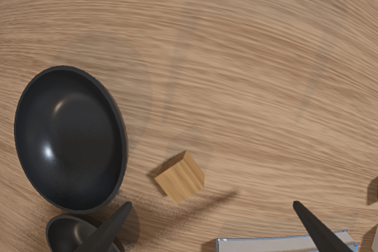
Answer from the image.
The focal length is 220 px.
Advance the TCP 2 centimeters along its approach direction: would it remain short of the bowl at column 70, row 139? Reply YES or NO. YES
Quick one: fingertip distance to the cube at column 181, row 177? The gap is 1.3 inches.
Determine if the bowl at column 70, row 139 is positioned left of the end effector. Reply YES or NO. YES
